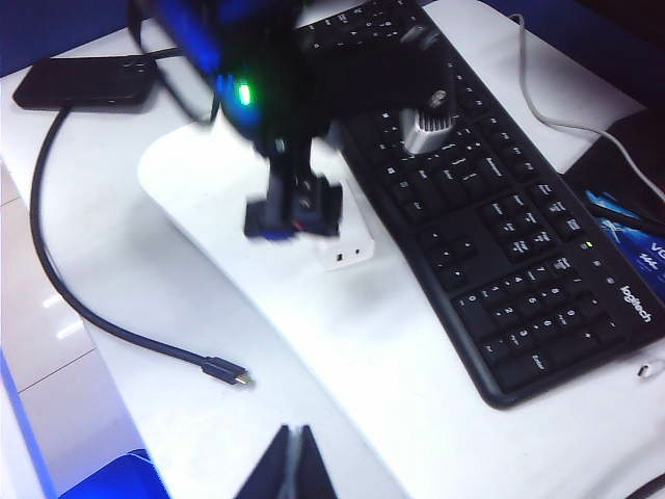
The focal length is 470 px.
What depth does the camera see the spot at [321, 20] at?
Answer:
Roughly 53.3 cm.
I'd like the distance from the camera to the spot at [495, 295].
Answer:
Roughly 36.0 cm.
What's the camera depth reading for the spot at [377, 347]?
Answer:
Roughly 36.6 cm.
